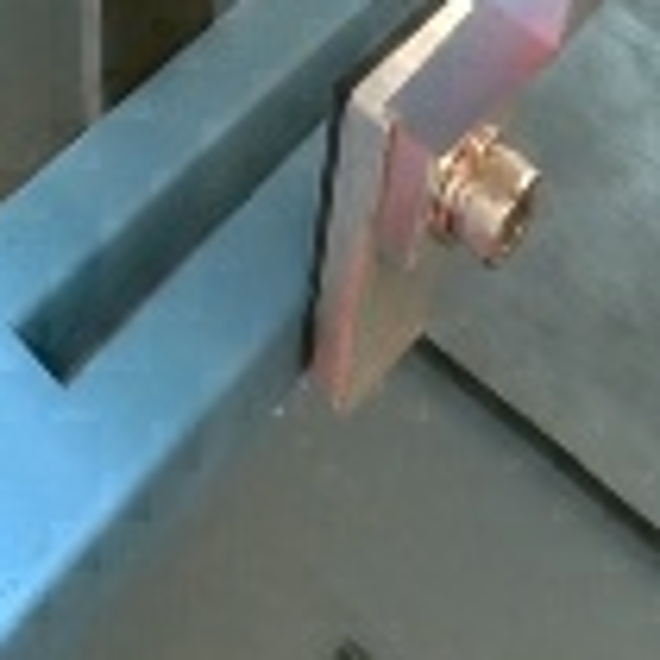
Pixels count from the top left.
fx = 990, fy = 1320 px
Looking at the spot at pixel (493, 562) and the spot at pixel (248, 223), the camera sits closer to the spot at pixel (248, 223).
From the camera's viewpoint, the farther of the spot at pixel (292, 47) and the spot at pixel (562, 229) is the spot at pixel (562, 229).
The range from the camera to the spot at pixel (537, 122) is 40.5cm.
